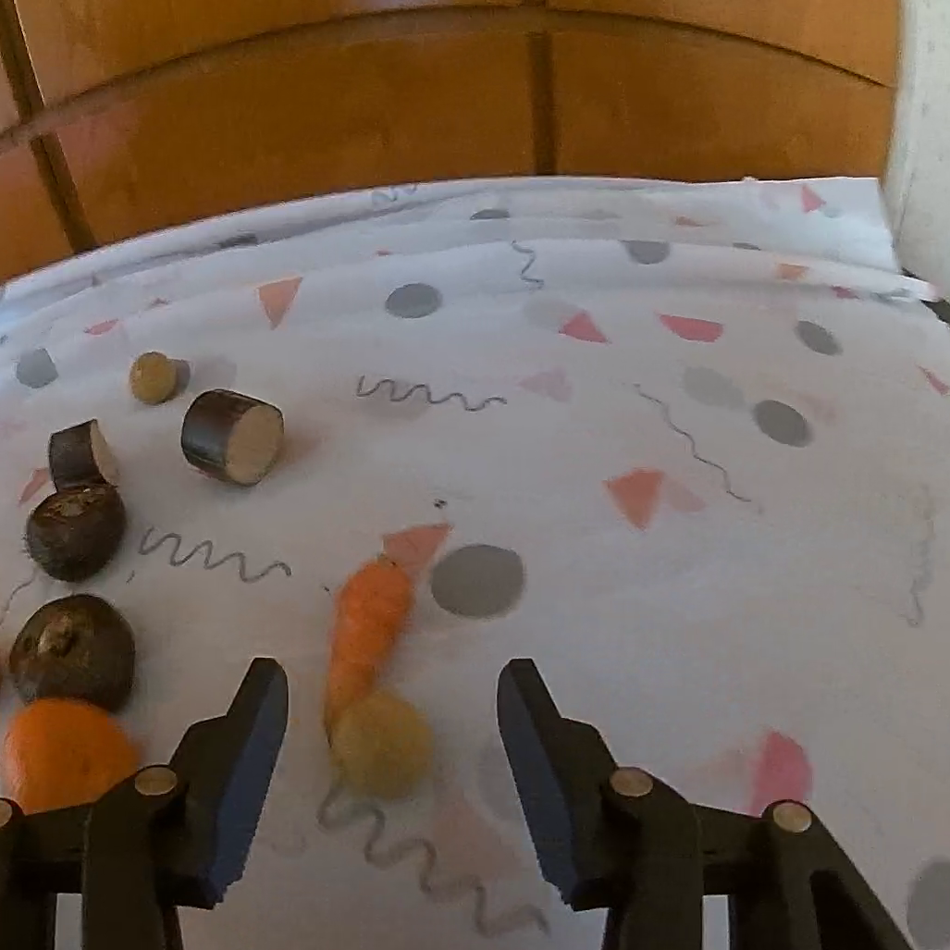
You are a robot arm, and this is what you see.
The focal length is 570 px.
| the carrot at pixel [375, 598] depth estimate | 0.16 meters. |
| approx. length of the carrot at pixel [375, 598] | 0.05 meters. |
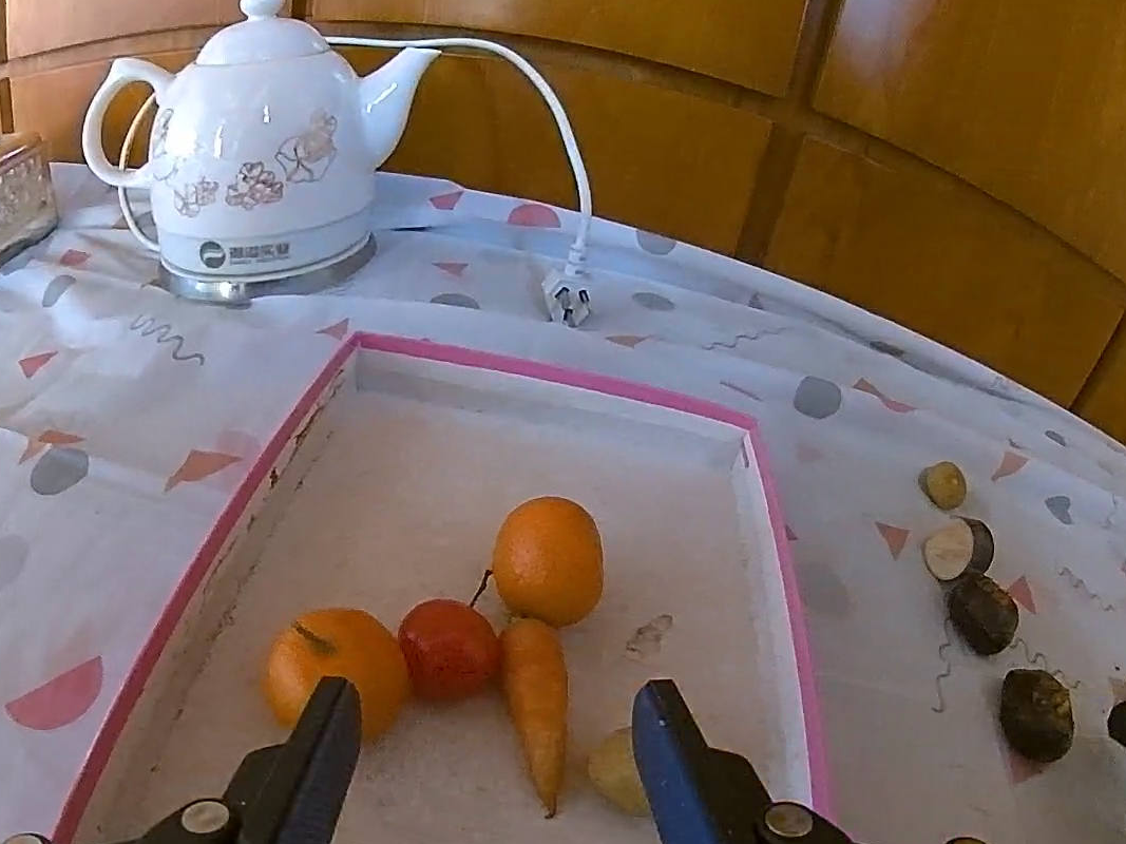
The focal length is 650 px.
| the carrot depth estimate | 0.18 meters. |
